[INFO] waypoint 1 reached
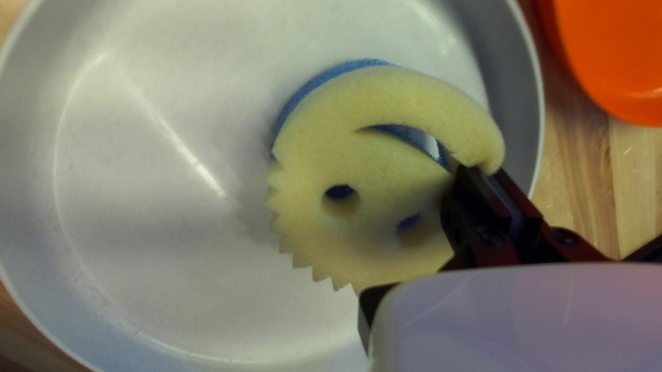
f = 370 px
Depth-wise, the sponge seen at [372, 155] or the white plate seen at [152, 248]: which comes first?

That would be the sponge.

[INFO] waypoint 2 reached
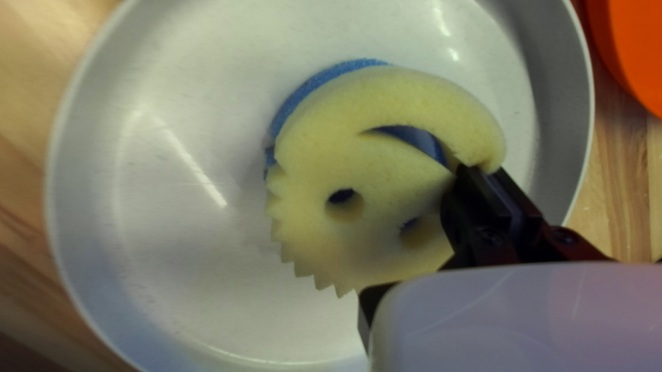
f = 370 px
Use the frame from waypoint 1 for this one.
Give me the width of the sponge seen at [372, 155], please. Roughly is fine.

roughly 7 cm

